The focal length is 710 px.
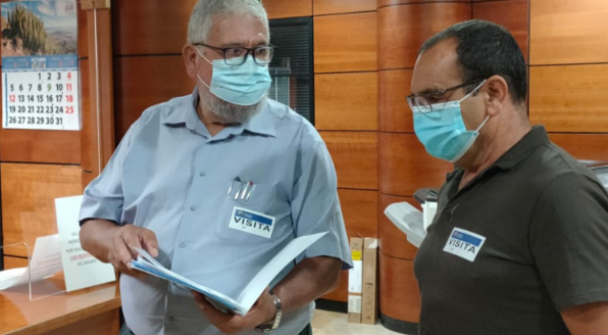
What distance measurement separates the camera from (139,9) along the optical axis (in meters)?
2.88

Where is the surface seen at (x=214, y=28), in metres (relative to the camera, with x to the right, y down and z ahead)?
(-0.23, -0.37, 1.87)

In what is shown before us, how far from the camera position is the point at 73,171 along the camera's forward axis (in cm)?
299

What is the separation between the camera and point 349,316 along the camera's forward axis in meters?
5.56

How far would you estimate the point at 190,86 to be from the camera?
294 centimetres

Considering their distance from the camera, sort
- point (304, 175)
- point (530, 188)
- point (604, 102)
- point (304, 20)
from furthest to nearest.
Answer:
1. point (304, 20)
2. point (604, 102)
3. point (304, 175)
4. point (530, 188)

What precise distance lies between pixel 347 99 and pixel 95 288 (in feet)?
10.5

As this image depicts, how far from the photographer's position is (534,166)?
1351 millimetres

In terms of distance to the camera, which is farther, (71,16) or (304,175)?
(71,16)

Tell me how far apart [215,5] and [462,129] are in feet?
2.44

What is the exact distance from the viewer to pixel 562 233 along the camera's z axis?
1231mm

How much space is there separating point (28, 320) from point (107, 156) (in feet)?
2.61

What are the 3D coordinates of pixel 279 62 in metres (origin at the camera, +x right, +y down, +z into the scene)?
(-0.21, -0.86, 5.87)

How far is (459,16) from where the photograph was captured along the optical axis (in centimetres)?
495

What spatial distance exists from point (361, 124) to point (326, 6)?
0.97m

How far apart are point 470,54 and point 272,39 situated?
450 cm

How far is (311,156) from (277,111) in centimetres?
18

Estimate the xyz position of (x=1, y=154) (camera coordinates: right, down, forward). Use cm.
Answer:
(-119, -5, 274)

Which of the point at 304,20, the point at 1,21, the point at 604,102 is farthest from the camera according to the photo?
the point at 304,20

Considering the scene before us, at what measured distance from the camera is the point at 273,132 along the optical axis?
186cm

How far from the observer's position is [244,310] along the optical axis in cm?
145

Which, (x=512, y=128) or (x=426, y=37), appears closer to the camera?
(x=512, y=128)

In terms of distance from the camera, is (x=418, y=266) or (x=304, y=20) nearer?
(x=418, y=266)
